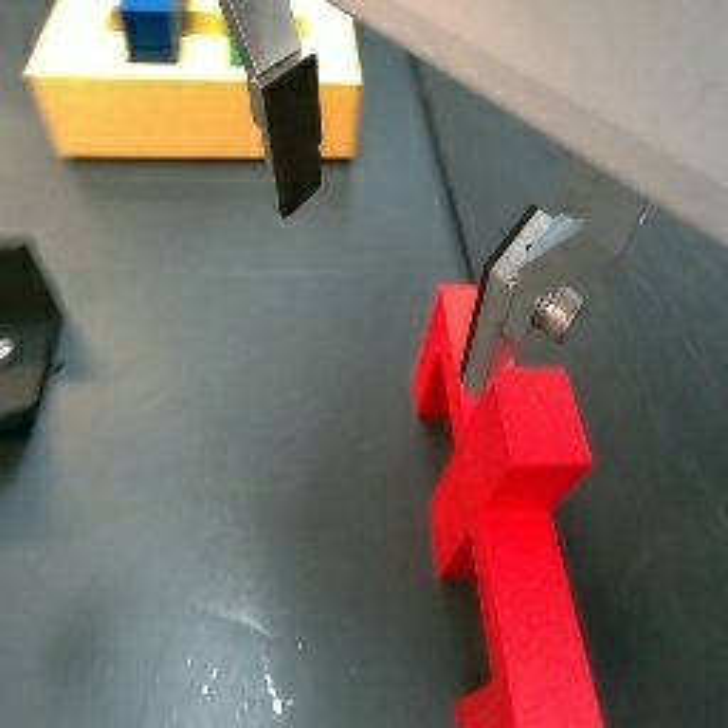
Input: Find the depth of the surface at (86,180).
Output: Its depth is about 13.2 inches.
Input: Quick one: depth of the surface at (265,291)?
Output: 12.0 inches from the camera.
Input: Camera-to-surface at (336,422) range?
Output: Depth: 10.4 inches.
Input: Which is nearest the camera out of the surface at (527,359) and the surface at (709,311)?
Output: That would be the surface at (709,311).
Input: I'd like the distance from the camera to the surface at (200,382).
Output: About 10.5 inches.
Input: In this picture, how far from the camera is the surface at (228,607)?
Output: The depth is 8.4 inches.
